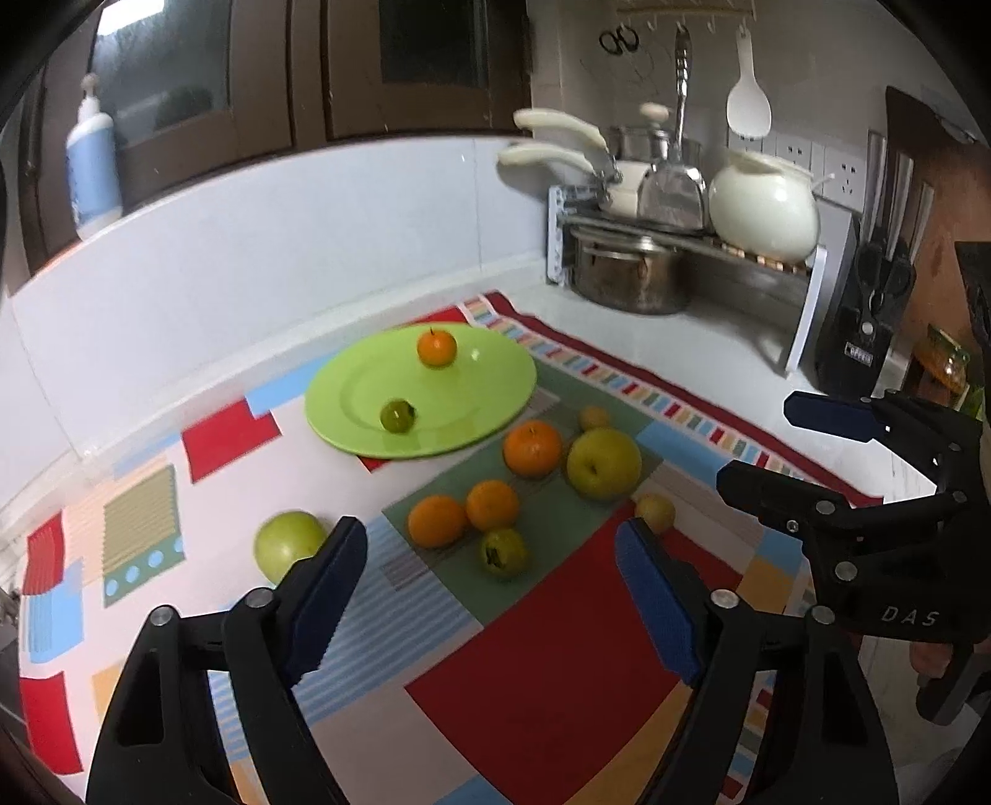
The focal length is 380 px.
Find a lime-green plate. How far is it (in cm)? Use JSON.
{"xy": [462, 400], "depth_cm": 34.3}
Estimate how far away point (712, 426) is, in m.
0.31
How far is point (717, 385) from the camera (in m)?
0.36
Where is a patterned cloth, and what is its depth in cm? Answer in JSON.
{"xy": [445, 688], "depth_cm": 15.8}
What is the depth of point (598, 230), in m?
0.46
